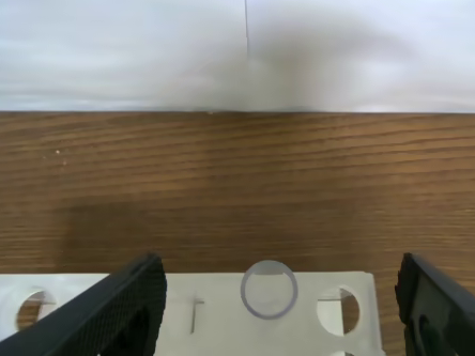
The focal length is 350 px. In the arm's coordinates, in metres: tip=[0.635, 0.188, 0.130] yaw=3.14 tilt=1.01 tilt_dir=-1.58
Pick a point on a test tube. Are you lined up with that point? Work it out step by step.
Test tube: pixel (269, 290)
Spot straight below the gripper: (277, 301)
Offset right in the picture ≈ -0.004 m
Offset up in the picture ≈ 0.004 m
Picture right, in the arm's axes = (cos(yaw), sin(yaw)) = (cos(3.14), sin(3.14)) = (-1.000, 0.002)
Picture up, in the arm's axes = (-sin(yaw), cos(yaw)) = (-0.002, -1.000)
Move = offset right · picture right + offset up · picture up = -0.004 · (-1.000, 0.002) + 0.004 · (-0.002, -1.000) = (0.004, -0.004) m
Goal = tip + move = (0.635, 0.188) + (0.004, -0.004) = (0.639, 0.184) m
Length of the move = √(0.004² + (-0.004)²) = 0.006 m
Lined up (within 0.02 m)? 0.006 < 0.02, so yes
